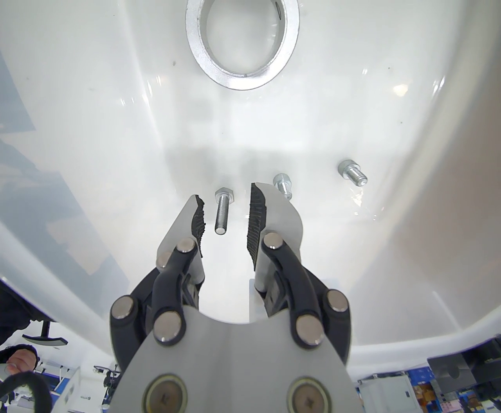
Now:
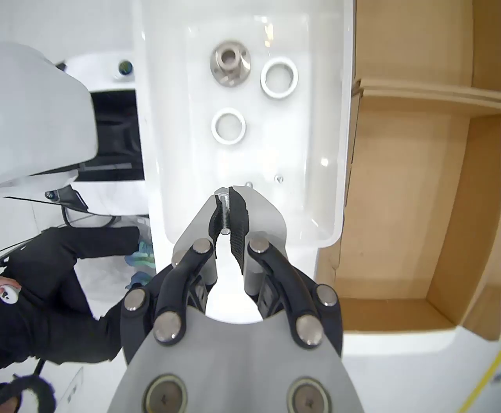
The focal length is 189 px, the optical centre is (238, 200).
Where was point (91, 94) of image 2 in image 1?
out of view
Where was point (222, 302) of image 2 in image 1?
[228, 309]
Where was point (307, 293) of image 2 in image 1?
on the gripper
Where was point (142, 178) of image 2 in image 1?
hidden
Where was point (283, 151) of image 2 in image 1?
[371, 110]
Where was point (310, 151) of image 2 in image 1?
[428, 112]
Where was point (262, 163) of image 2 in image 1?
[314, 136]
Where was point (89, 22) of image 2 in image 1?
out of view
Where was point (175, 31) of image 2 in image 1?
out of view
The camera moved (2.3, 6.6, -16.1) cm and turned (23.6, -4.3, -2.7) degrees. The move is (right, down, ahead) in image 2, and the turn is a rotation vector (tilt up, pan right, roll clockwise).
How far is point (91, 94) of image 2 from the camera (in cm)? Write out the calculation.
Same point in image 1: out of view, so can't triangulate
Depth by eye ≈ 60.5 cm
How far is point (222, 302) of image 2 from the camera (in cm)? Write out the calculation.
Same point in image 1: (228, 309)
Lens distortion: small
Without the rotation = (228, 309) rotated by (-23.6, 4.3, 2.7) degrees = (231, 455)
Disparity in y = 455 − 302 = 153 px
Pixels from centre = 455 − 200 = 255 px
Depth = (focal length × move down − pixels from centre × move ahead) ÷ disparity = (189 × 6.6 − 255 × (-16.1)) ÷ 153 = (1247.4 − (-4105.5)) ÷ 153 = 5352.9 ÷ 153 = 35.0 cm
